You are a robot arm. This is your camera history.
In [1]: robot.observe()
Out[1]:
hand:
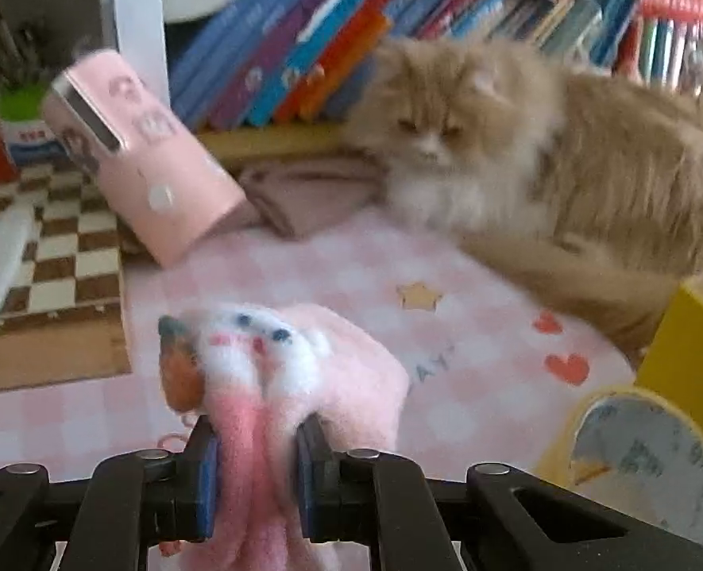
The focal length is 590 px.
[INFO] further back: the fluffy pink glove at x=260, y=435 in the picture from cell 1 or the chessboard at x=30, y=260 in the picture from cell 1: The chessboard
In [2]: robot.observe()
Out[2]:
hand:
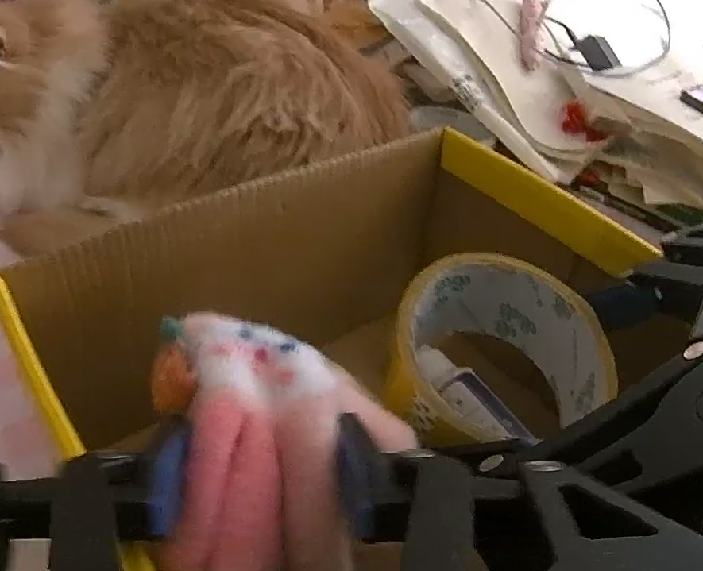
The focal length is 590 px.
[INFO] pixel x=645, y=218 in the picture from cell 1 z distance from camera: 437 millimetres
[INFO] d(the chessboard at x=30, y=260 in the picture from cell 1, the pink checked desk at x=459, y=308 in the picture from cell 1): 312 millimetres
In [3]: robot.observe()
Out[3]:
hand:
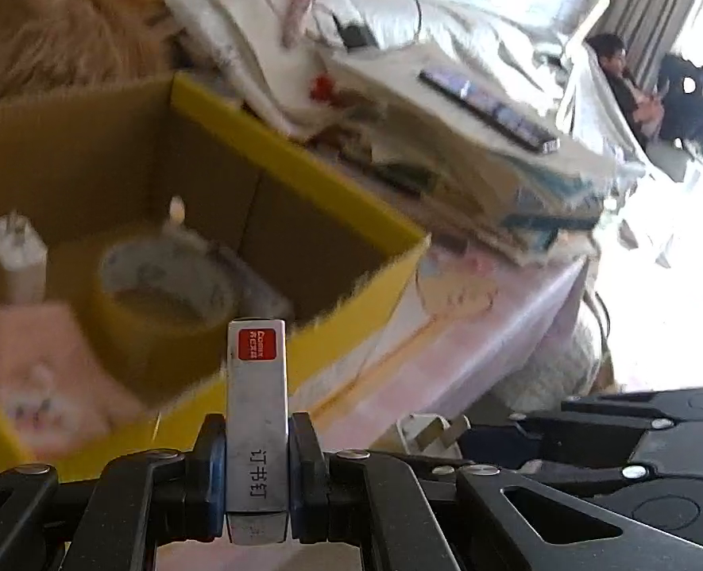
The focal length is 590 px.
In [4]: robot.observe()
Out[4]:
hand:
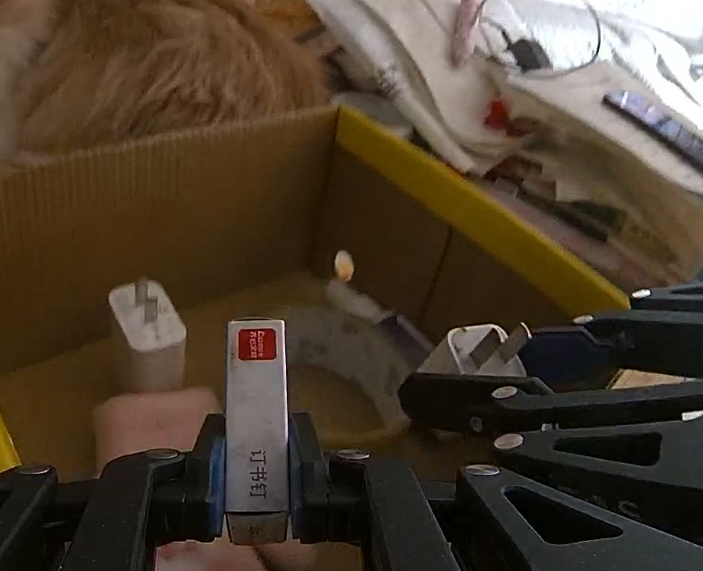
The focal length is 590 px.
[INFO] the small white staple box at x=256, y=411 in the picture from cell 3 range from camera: 131 millimetres
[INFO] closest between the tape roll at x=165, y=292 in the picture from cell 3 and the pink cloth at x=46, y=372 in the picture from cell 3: The pink cloth
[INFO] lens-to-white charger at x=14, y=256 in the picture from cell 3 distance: 283 millimetres
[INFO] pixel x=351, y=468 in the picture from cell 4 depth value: 99 millimetres
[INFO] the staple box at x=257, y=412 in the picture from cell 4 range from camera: 131 millimetres
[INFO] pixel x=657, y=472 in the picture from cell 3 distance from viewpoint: 159 millimetres
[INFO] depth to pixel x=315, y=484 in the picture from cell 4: 99 millimetres
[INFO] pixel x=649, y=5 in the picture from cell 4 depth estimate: 1779 millimetres
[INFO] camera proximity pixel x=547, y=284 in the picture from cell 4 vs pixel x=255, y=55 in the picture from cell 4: Pixel x=547, y=284 in the picture from cell 4
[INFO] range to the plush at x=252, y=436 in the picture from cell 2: 131 millimetres
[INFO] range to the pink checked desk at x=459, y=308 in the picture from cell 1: 440 millimetres
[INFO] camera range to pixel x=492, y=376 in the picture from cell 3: 583 millimetres
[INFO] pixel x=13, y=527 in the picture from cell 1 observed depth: 68 millimetres
